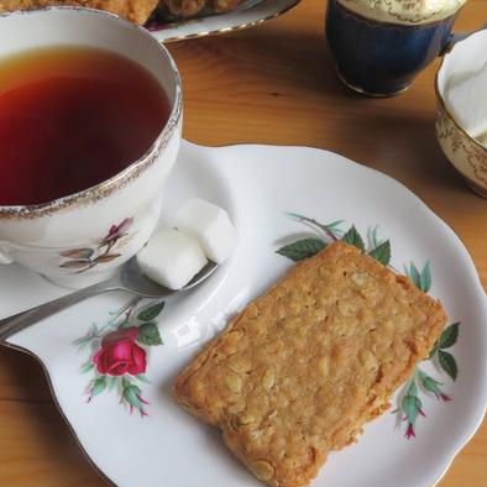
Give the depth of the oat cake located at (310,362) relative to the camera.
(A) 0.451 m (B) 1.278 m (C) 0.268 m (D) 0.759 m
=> C
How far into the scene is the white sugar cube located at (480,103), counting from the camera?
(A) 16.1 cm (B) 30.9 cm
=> B
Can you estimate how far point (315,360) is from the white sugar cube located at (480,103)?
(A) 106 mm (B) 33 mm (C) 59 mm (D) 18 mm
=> A
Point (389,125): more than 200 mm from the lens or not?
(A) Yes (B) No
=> A
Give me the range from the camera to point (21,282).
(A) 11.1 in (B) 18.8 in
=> A
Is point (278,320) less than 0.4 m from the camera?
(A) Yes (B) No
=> A
